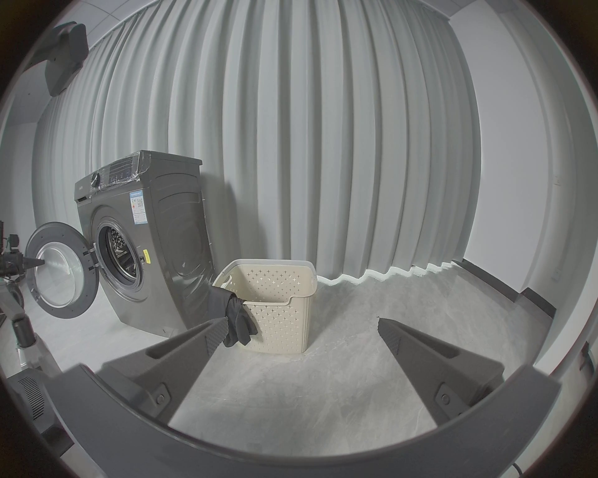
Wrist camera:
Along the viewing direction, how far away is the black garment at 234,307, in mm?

Around 498 millimetres.

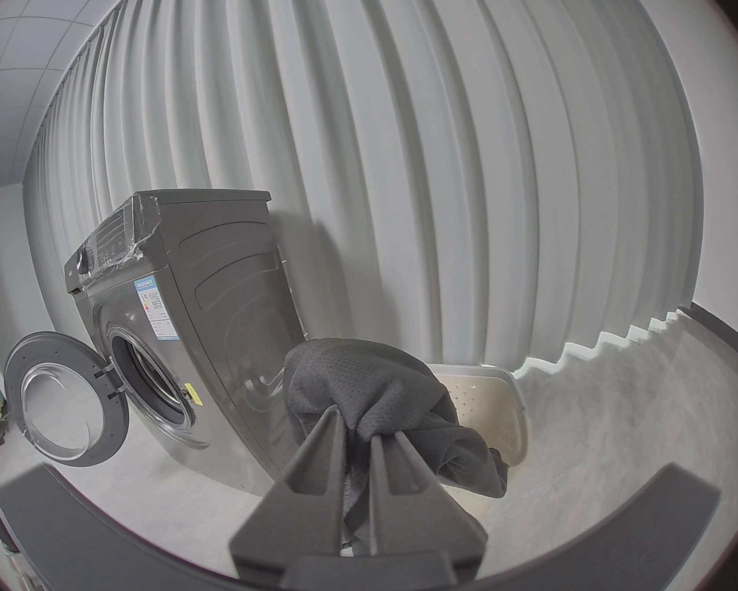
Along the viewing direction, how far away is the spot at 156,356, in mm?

Around 343 millimetres.

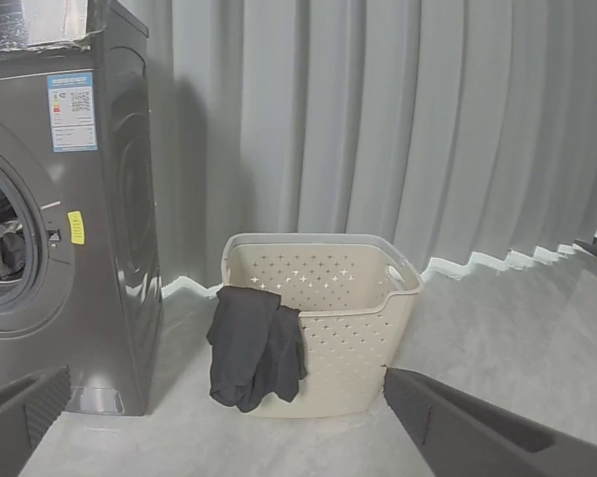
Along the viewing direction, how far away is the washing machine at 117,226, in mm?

Around 481 millimetres.

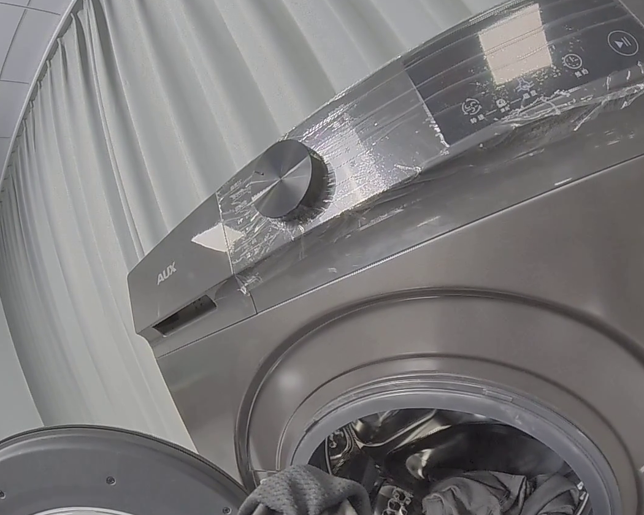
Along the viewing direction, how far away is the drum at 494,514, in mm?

Around 326 millimetres.

